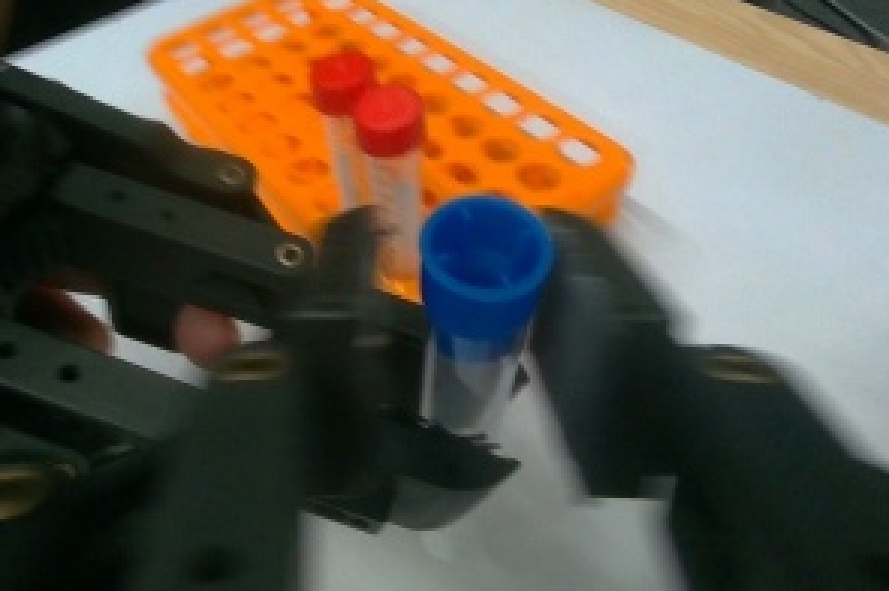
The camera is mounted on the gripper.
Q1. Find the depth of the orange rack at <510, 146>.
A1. approximately 27.7 cm

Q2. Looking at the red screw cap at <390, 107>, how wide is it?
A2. approximately 1.9 cm

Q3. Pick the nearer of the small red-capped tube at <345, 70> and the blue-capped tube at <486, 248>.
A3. the blue-capped tube

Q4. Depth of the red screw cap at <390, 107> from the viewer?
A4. approximately 18.1 cm

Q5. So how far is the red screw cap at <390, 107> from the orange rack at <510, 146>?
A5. approximately 10.9 cm

